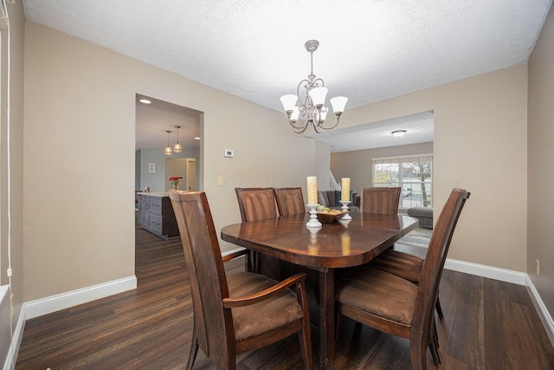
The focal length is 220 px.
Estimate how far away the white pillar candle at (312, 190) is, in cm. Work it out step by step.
Edge pixels: (311, 176), (312, 204)
True size ≈ 22.1 cm
Apparent size = √((312 - 311)² + (204 - 176)²) = 28 px
Distance = focal length · true size / apparent size = 220 · 22.1 / 28 = 173.6 cm
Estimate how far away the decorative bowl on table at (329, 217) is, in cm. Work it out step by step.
Edge pixels: (316, 214), (345, 214)
True size ≈ 24.3 cm
Apparent size = 345 - 316 = 29 px
Distance = focal length · true size / apparent size = 220 · 24.3 / 29 = 184.3 cm
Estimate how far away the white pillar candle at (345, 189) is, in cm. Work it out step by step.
Edge pixels: (345, 177), (345, 201)
True size ≈ 22.8 cm
Apparent size = 201 - 177 = 24 px
Distance = focal length · true size / apparent size = 220 · 22.8 / 24 = 209.0 cm
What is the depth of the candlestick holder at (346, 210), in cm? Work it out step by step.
Edge pixels: (345, 200), (346, 220)
True size ≈ 19.9 cm
Apparent size = √((346 - 345)² + (220 - 200)²) = 20 px
Distance = focal length · true size / apparent size = 220 · 19.9 / 20 = 218.9 cm
